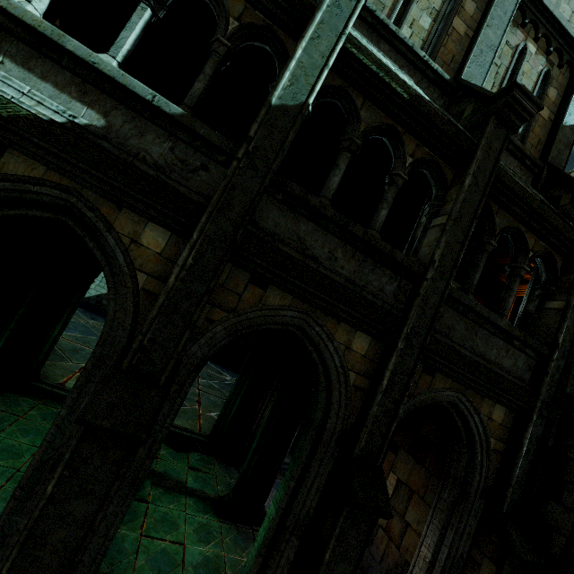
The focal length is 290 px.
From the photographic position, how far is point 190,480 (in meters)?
7.17

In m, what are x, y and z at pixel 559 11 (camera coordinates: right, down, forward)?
(6.87, -6.96, 7.24)

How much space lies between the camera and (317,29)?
384 cm

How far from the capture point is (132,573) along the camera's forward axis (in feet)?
14.4

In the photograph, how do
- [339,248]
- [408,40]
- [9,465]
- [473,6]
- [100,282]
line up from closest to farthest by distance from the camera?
[339,248], [9,465], [408,40], [473,6], [100,282]

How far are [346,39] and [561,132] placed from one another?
273 inches

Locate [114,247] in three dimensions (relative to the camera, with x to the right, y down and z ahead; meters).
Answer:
(-2.04, -0.46, 3.39)

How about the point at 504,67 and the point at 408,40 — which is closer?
the point at 408,40

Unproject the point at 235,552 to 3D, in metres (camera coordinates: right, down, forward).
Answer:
(-1.02, 5.26, 5.68)

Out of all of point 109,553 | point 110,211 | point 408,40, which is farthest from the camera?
point 408,40

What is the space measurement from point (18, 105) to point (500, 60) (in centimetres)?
962

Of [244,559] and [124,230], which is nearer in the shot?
[124,230]

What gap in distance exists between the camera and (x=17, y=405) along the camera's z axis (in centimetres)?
677

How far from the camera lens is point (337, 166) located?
4.41 metres

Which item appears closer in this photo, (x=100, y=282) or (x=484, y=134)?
(x=484, y=134)

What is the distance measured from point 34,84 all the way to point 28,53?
33 cm

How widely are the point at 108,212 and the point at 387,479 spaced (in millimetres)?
8469

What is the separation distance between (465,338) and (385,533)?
529 centimetres

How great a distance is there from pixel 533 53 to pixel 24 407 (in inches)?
604

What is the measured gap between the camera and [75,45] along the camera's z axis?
3086mm

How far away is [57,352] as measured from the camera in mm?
10141

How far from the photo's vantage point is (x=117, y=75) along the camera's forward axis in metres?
3.21

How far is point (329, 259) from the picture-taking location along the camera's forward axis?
4.16 metres
